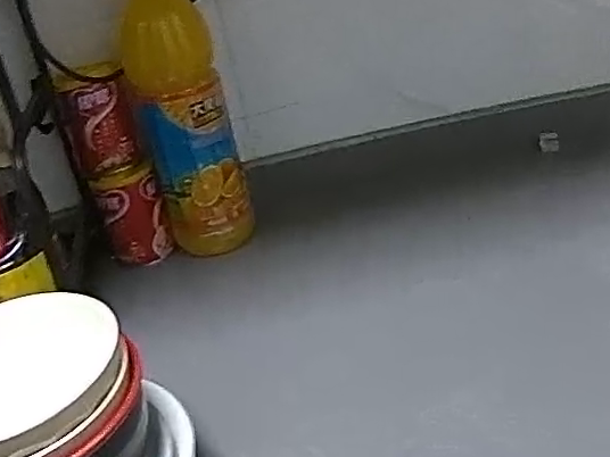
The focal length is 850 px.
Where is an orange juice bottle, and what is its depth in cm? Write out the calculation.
Location: (169, 71)
Endpoints: (138, 116), (224, 95)
Size in the image = sqrt((224 - 138)^2 + (116 - 95)^2) = 89 px
Actual size: about 7.6 cm
Distance from the camera = focal length * actual size / size in the image = 850 * 7.6 / 89 = 72.6 cm
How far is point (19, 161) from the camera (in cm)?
59.6
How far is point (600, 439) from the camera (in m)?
0.512
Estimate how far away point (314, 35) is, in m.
0.776
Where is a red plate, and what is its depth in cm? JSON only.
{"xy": [125, 404], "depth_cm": 47.1}
